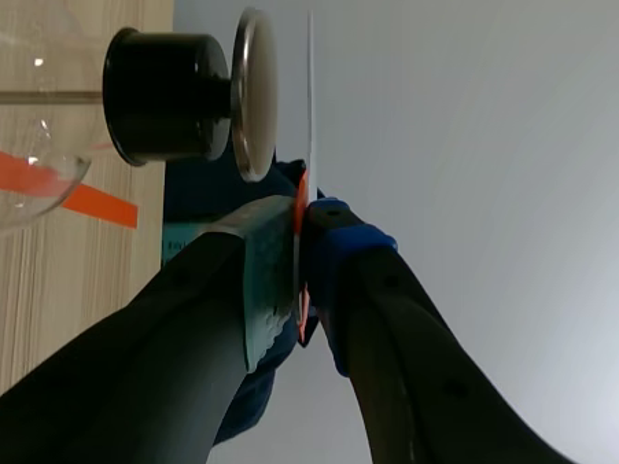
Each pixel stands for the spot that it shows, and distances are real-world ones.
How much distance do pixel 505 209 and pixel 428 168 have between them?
0.204m

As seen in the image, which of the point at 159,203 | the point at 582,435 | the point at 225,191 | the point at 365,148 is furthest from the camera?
the point at 582,435

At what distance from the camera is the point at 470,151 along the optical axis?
1073 mm

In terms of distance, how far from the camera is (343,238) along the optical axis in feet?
0.347

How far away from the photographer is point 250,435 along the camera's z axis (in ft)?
5.802

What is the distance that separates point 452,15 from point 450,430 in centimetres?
98.6

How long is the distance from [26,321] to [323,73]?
79.7 centimetres

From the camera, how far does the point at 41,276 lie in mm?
330

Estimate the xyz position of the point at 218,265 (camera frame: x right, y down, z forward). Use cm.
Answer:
(-1.5, 0.6, 9.3)

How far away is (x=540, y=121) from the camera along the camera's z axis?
3.355 ft

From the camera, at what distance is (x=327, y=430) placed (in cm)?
172.8

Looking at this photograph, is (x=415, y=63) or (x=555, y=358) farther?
(x=555, y=358)

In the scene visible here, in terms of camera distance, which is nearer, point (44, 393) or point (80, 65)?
point (44, 393)

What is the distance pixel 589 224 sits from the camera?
45.37 inches

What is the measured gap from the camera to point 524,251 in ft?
3.976

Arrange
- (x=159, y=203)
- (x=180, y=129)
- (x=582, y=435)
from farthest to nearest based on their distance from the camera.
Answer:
1. (x=582, y=435)
2. (x=159, y=203)
3. (x=180, y=129)

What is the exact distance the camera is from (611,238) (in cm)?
117.1

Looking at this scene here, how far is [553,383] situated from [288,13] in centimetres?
123.3

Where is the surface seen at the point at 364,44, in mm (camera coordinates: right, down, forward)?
(101, -346, 969)

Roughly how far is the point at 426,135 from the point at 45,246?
2.797 ft

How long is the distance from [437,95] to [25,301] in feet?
2.826

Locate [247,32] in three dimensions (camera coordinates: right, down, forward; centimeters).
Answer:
(-1.6, -5.3, 14.1)
